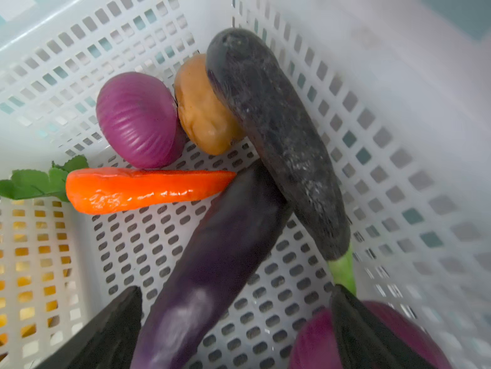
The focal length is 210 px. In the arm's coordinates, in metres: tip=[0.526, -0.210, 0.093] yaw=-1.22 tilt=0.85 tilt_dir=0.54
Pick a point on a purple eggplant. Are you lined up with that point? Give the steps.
Purple eggplant: at (216, 255)
Going straight down, the gripper lands at: (252, 286)
Error right in the picture ≈ -0.016 m
Error up in the picture ≈ 0.020 m
Picture right, in the arm's axes = (cos(yaw), sin(yaw)) = (cos(-1.22), sin(-1.22)) = (0.344, -0.939)
Picture up, in the arm's axes = (-sin(yaw), cos(yaw)) = (0.939, 0.344)
Move = error right × picture right + error up × picture up = -0.016 × (0.344, -0.939) + 0.020 × (0.939, 0.344) = (0.013, 0.022) m
Goal = tip + move = (0.526, -0.210) + (0.013, 0.022) = (0.539, -0.188) m
Distance to move = √(0.013² + 0.022²) = 0.026 m
Lined up (within 0.02 m)? 0.026 ≥ 0.02, so no
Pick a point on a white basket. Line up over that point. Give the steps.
White basket: at (428, 156)
Going straight down, the gripper lands at: (252, 286)
Error right in the picture ≈ 0.078 m
Error up in the picture ≈ 0.047 m
Picture right, in the arm's axes = (cos(yaw), sin(yaw)) = (cos(-1.22), sin(-1.22)) = (0.344, -0.939)
Picture up, in the arm's axes = (-sin(yaw), cos(yaw)) = (0.939, 0.344)
Move = error right × picture right + error up × picture up = 0.078 × (0.344, -0.939) + 0.047 × (0.939, 0.344) = (0.071, -0.057) m
Goal = tip + move = (0.526, -0.210) + (0.071, -0.057) = (0.597, -0.267) m
Distance to move = √(0.071² + (-0.057)²) = 0.091 m
Lined up to begin with (within 0.02 m)? 0.091 ≥ 0.02, so no
